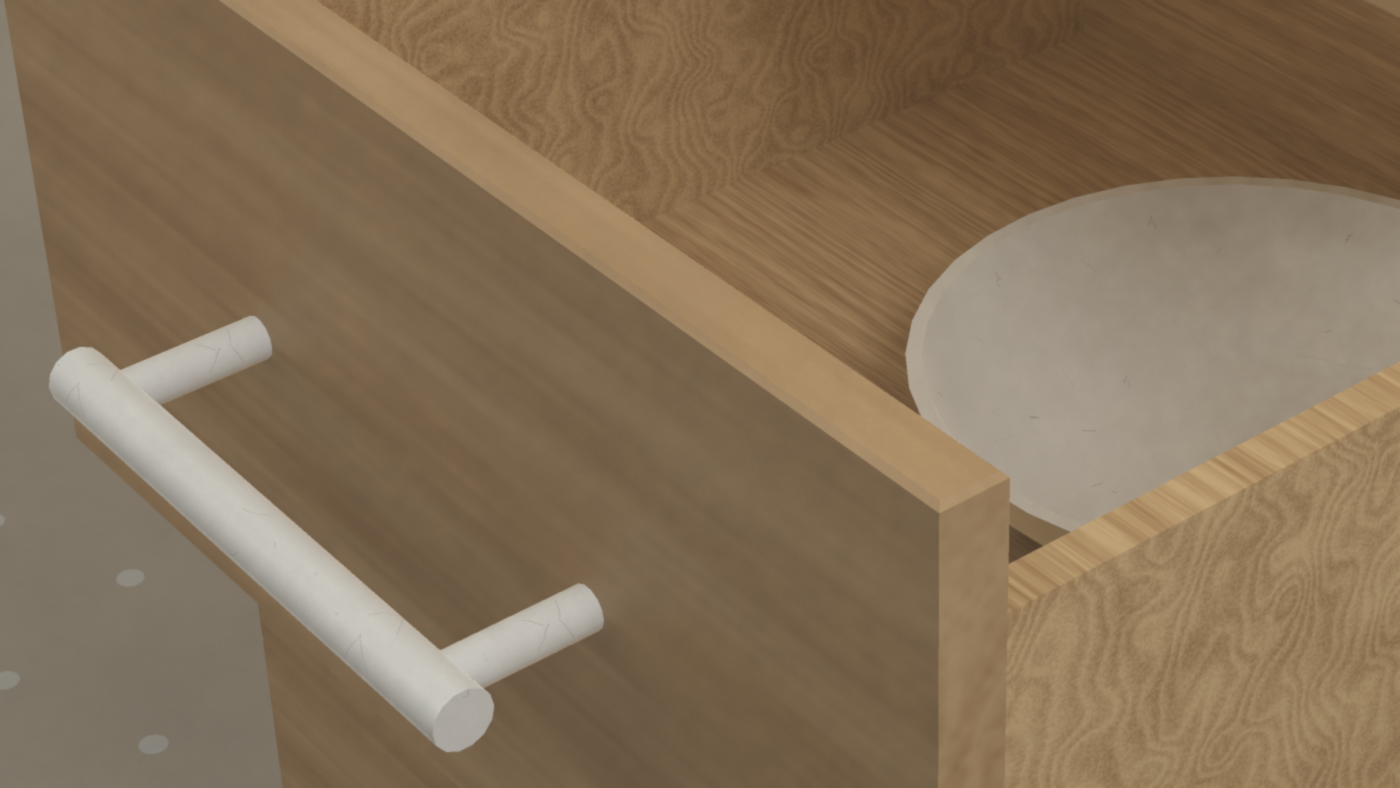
camera-nearest of the surface at (x=1232, y=358) and the surface at (x=747, y=760): the surface at (x=747, y=760)
true distance the surface at (x=1132, y=212) to the bowl at (x=1152, y=333): 2.5 cm
the surface at (x=349, y=500) to the surface at (x=1232, y=358) dist: 19.3 cm
distance the surface at (x=438, y=162) to the surface at (x=75, y=114): 13.3 cm
